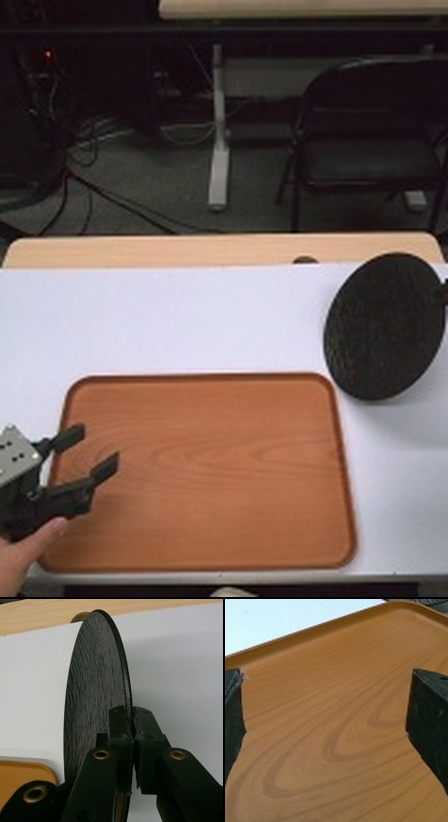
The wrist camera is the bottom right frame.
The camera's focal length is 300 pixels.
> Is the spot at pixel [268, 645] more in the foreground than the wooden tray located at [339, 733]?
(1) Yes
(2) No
2
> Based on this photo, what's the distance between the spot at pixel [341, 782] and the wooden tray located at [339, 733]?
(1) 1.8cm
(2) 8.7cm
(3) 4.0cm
3
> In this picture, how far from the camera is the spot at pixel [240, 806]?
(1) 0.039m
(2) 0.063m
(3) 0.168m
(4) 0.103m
3
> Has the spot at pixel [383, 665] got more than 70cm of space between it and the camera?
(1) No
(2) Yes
1
